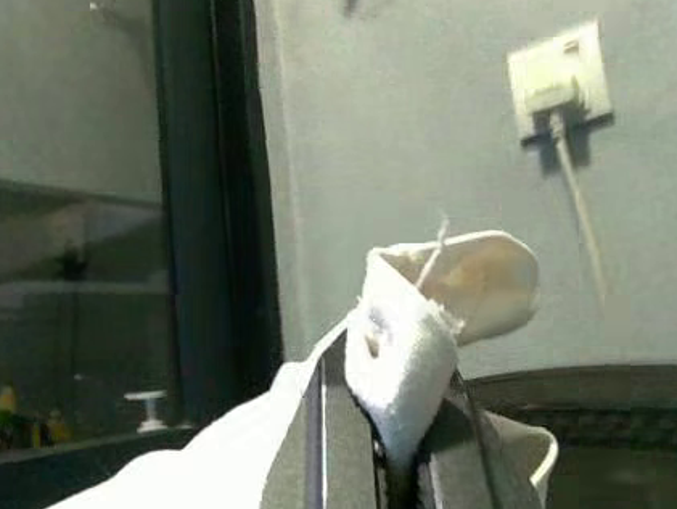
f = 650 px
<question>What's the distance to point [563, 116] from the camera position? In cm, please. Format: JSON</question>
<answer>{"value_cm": 64.1}</answer>
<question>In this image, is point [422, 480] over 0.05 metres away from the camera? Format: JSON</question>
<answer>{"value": true}</answer>
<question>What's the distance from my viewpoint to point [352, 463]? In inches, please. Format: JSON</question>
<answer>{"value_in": 2.9}</answer>
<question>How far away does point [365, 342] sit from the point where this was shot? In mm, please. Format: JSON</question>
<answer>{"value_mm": 84}</answer>
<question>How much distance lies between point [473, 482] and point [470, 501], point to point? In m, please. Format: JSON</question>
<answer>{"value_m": 0.003}</answer>
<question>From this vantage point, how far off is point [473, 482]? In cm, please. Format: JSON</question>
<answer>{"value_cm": 7.4}</answer>
